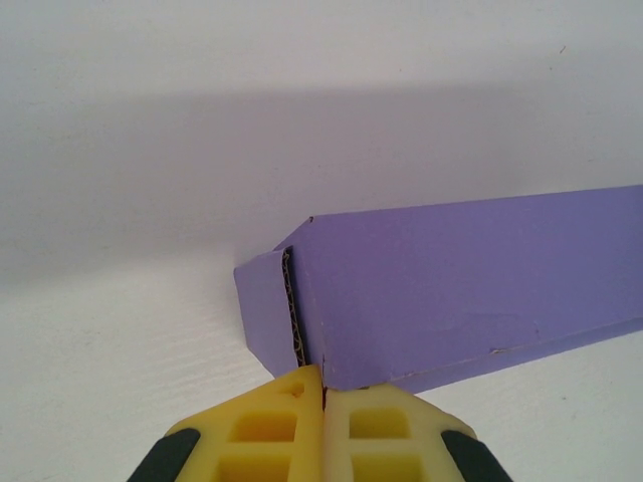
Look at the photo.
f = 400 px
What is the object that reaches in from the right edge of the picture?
It is a long purple cardboard box.
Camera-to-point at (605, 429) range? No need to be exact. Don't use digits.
Twenty-five centimetres.
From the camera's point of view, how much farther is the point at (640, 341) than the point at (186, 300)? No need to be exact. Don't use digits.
Nine centimetres.
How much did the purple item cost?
The photo can't tell us.
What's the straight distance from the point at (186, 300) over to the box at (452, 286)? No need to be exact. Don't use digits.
Thirteen centimetres.
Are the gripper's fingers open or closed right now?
Closed, or very nearly so.
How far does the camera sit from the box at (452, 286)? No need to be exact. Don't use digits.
Nine centimetres.
